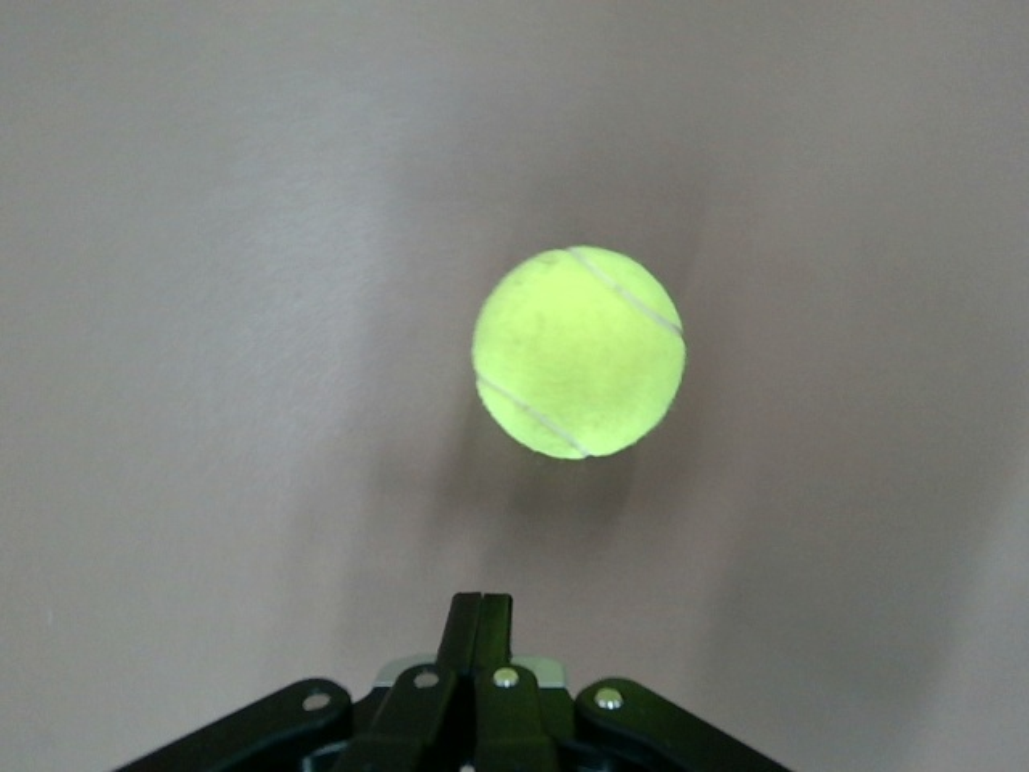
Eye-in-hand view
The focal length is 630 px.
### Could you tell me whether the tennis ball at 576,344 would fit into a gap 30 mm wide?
No

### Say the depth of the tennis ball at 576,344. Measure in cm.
17.7 cm

